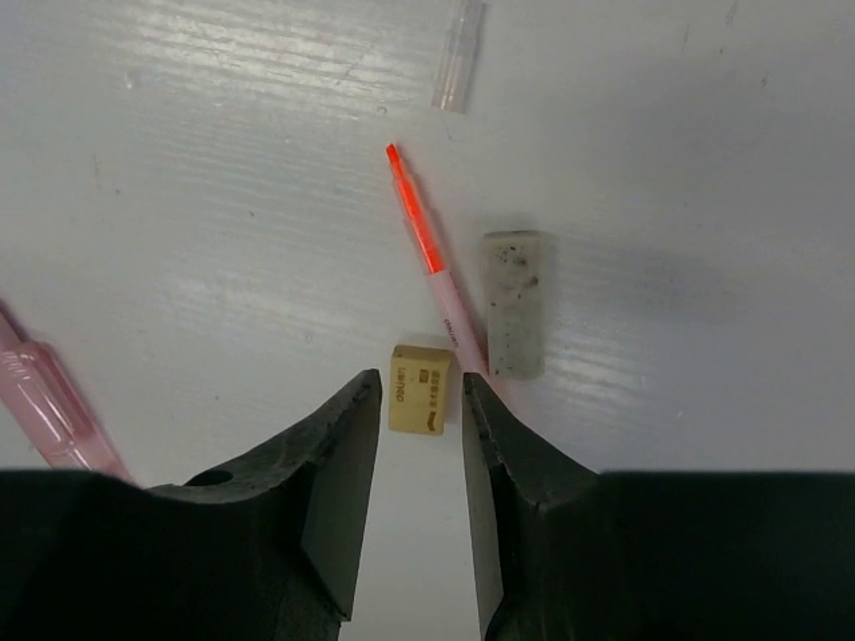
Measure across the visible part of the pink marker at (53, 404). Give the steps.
Actual span ≈ 2.7 cm
Edge pixels: (20, 426), (75, 391)
Apparent span = √((75 − 20)² + (426 − 391)²) = 65 px
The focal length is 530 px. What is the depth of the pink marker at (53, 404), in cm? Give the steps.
Distance from the camera = focal length × actual span / apparent span = 530 × 2.7 / 65 = 22.0 cm
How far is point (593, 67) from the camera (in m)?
0.16
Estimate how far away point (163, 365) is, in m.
0.22
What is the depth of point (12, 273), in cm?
20.8
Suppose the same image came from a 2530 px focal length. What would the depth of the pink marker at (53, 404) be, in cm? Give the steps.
Distance from the camera = focal length × actual span / apparent span = 2530 × 2.7 / 65 = 105.1 cm
